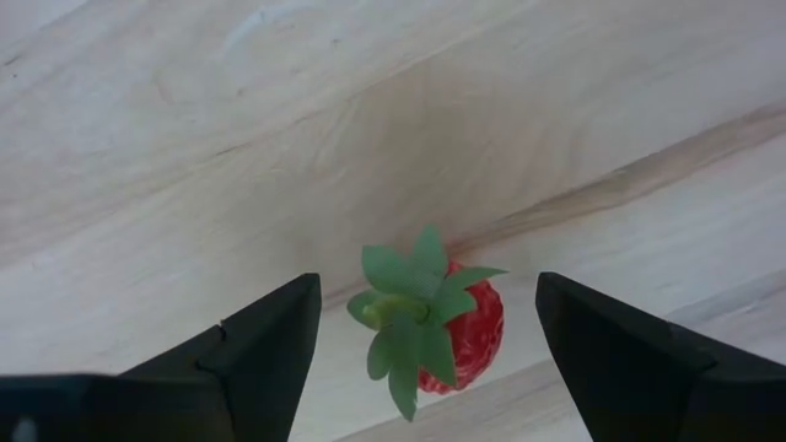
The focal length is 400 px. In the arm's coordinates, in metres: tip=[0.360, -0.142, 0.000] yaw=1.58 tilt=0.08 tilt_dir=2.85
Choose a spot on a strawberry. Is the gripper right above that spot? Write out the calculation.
Strawberry: at (445, 328)
Spot straight below the gripper: (433, 293)
Offset right in the picture ≈ 0.002 m
Offset up in the picture ≈ -0.003 m
Picture right, in the arm's axes = (cos(yaw), sin(yaw)) = (cos(1.58), sin(1.58)) = (-0.009, 1.000)
Picture up, in the arm's axes = (-sin(yaw), cos(yaw)) = (-1.000, -0.009)
Move = offset right × picture right + offset up × picture up = 0.002 × (-0.009, 1.000) + (-0.003) × (-1.000, -0.009) = (0.003, 0.002) m
Target = tip + move = (0.360, -0.142) + (0.003, 0.002) = (0.363, -0.140) m
Distance to move = √(0.003² + 0.002²) = 0.004 m
Lined up (within 0.02 m)? 0.004 < 0.02, so yes
